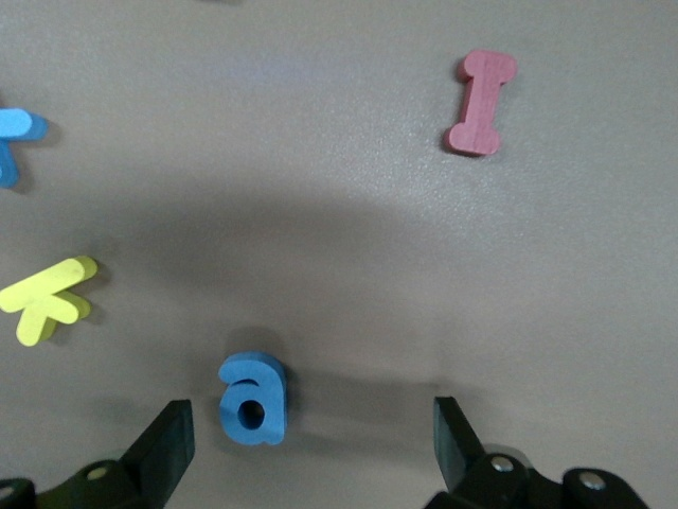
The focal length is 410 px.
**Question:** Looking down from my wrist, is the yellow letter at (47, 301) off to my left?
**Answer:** yes

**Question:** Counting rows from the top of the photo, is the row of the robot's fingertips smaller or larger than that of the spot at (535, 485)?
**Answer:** The row number is smaller for the robot's fingertips.

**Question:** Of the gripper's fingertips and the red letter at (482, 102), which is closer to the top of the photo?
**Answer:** The red letter at (482, 102) is nearer the top of the photo than the gripper's fingertips.

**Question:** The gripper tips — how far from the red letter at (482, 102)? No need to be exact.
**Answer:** I estimate 13 cm.

